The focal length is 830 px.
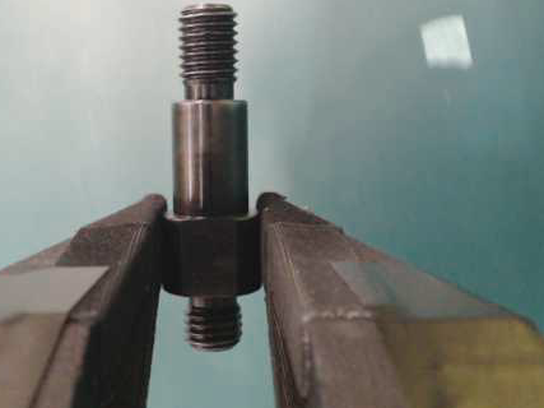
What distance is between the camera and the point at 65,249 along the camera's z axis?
0.377 feet

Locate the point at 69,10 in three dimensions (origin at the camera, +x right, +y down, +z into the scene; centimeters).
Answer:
(-5.9, -5.6, 23.8)

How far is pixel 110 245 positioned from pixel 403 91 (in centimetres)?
12.1

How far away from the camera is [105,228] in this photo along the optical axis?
127mm

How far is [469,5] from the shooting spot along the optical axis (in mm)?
222

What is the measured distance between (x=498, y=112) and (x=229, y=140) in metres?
0.09

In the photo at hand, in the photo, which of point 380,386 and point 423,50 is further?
point 423,50

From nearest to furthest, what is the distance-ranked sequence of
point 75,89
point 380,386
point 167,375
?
point 380,386 < point 167,375 < point 75,89

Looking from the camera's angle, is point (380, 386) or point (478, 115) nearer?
point (380, 386)

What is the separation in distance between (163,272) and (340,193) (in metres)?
0.07

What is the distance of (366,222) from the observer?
8.23 inches

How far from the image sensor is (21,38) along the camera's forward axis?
23.7 cm

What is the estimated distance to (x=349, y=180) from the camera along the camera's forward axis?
21.3cm

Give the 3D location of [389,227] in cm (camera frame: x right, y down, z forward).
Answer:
(2.9, 0.6, 20.8)

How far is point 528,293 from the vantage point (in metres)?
0.20

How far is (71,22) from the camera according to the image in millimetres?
236

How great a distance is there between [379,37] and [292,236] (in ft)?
0.37

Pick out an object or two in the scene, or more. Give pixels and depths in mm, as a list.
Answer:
- shaft (208, 163): 154 mm
